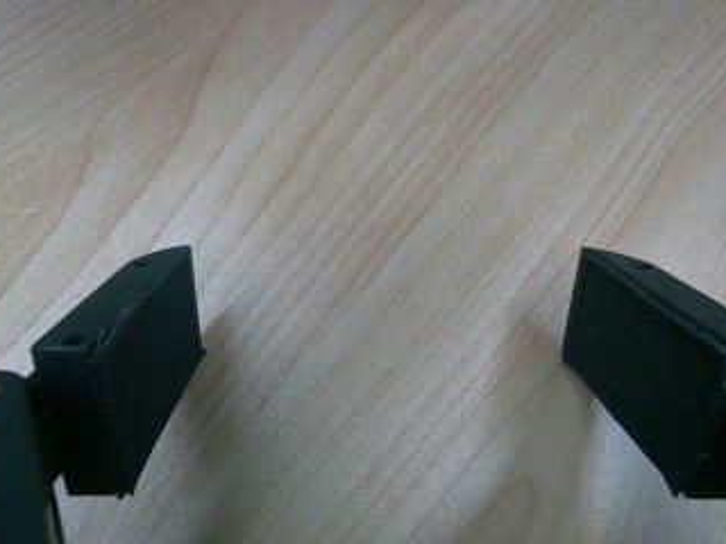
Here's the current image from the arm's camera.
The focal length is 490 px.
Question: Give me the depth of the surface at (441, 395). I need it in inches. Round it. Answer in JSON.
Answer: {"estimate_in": 4}

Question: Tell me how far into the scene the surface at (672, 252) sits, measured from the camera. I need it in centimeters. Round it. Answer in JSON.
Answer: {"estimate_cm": 12}

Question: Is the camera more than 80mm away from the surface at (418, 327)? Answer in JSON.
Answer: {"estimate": true}

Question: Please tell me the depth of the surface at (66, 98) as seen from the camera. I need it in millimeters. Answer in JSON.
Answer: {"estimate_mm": 131}

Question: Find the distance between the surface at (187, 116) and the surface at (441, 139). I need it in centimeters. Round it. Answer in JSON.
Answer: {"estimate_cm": 7}

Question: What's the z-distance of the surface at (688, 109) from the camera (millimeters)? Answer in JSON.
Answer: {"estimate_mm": 137}

